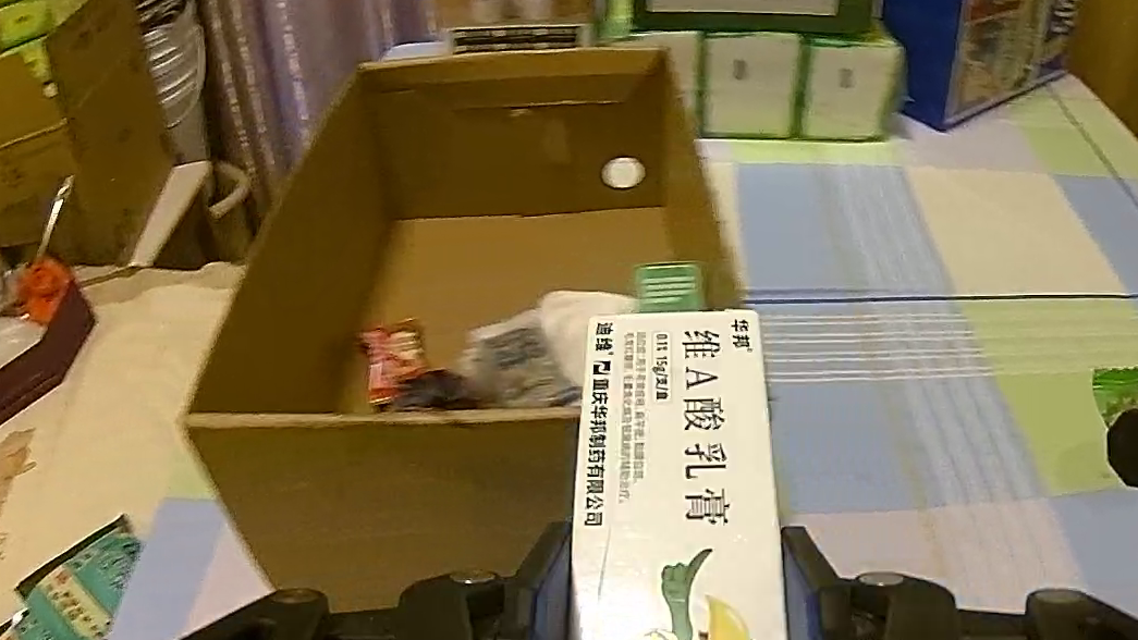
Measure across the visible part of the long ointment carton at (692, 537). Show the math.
True size ≈ 3.7 cm
Opposite edges: (571, 541), (779, 535)
Size in pixels = sqrt((779 - 571)^2 + (541 - 535)^2) = 208 px
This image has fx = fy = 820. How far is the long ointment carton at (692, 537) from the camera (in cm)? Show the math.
Distance from the camera = focal length * true size / size in pixels = 820 * 3.7 / 208 = 14.6 cm
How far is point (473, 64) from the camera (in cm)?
50.9
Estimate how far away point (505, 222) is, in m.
0.583
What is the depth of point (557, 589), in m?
0.127
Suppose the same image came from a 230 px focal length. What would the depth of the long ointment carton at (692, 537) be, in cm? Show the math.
Distance from the camera = focal length * true size / size in pixels = 230 * 3.7 / 208 = 4.1 cm
